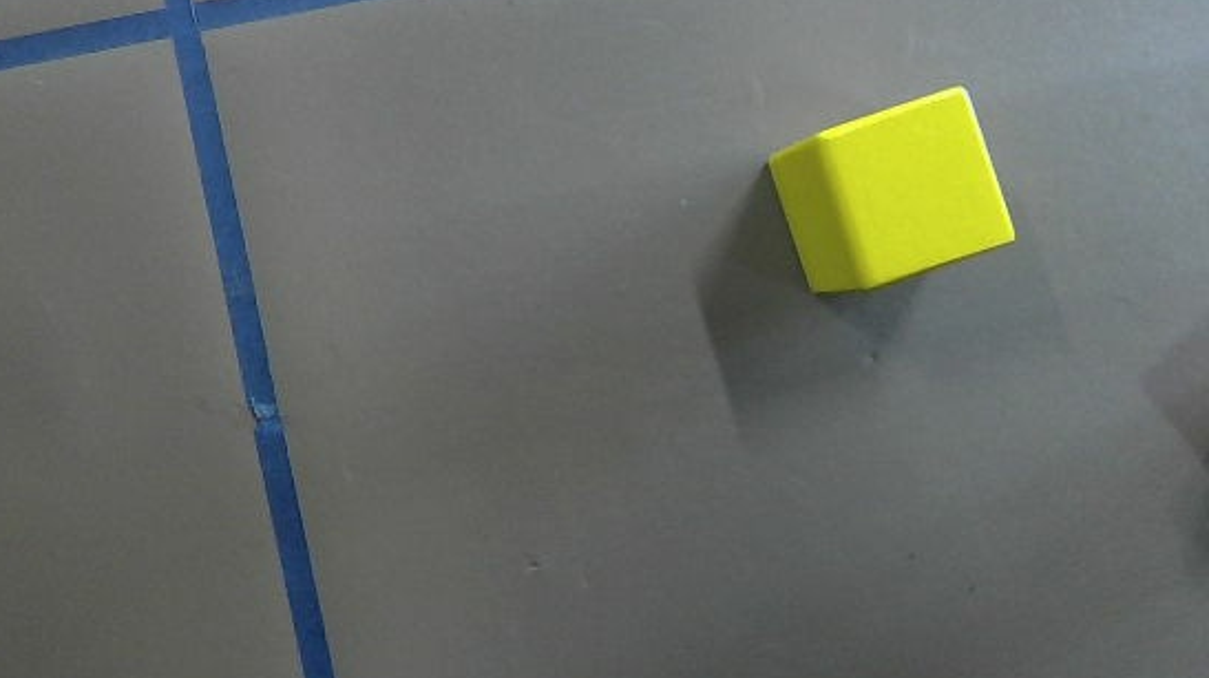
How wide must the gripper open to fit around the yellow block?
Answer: ~6.2 centimetres
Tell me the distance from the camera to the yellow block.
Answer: ~30.4 centimetres
